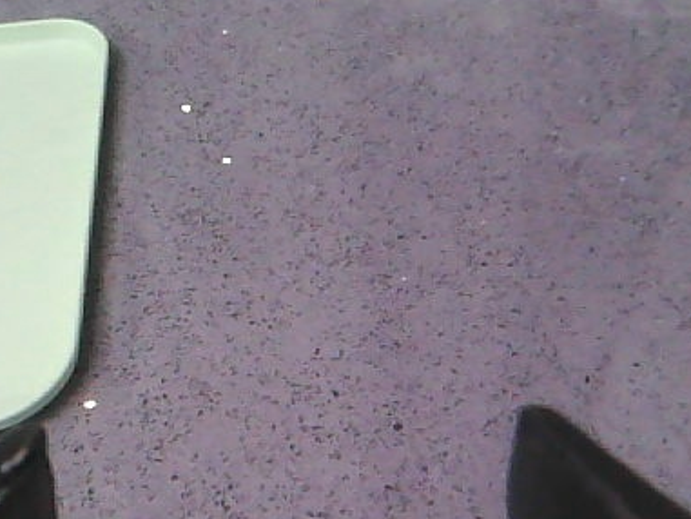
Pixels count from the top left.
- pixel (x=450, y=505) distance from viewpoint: 0.313 metres
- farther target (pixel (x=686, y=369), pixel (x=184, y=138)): pixel (x=184, y=138)
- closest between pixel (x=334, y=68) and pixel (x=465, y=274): pixel (x=465, y=274)
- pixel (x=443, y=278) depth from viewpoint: 0.380 metres
